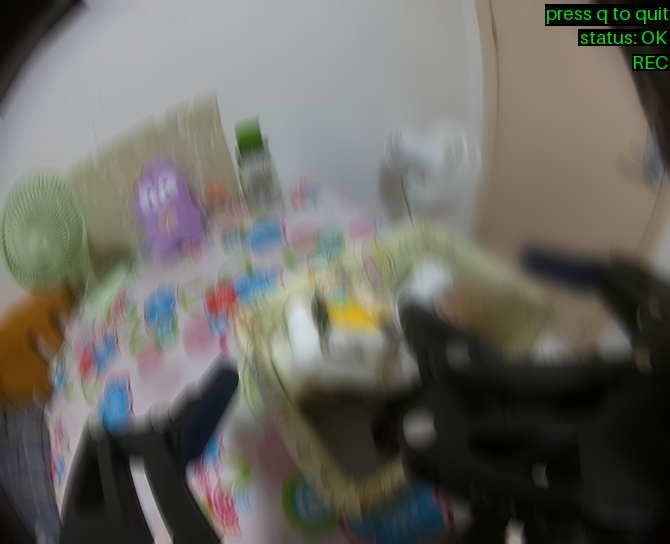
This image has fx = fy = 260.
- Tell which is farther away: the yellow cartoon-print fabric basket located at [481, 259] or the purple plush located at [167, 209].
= purple plush
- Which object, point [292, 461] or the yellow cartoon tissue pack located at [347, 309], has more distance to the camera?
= point [292, 461]
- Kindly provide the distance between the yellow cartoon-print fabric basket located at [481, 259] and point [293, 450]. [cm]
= 19.4
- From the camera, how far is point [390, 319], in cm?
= 16.1
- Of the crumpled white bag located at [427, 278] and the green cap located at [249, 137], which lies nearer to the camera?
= crumpled white bag
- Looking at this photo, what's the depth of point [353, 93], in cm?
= 57.4
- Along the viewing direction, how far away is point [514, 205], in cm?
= 91.6
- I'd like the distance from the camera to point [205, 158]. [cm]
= 49.5
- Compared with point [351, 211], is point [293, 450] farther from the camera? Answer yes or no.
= No
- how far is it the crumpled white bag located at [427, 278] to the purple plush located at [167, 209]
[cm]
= 48.9
